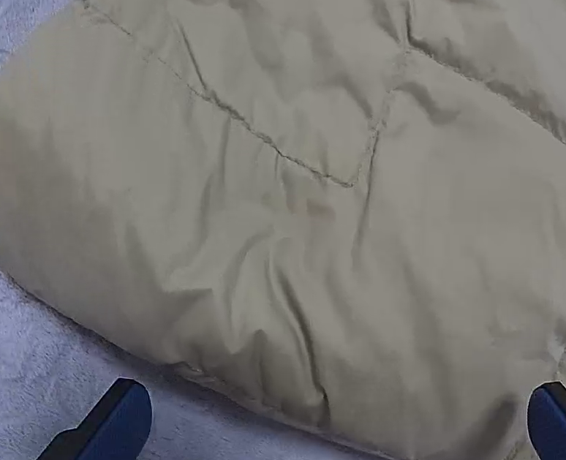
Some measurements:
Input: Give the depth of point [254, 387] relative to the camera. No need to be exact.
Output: 11 centimeters
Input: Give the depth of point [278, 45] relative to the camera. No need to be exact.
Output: 14 centimeters
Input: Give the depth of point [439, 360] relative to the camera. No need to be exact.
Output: 11 centimeters
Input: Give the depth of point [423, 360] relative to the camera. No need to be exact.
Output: 11 centimeters
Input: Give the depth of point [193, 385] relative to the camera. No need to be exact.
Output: 14 centimeters
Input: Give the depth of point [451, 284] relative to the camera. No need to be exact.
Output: 12 centimeters
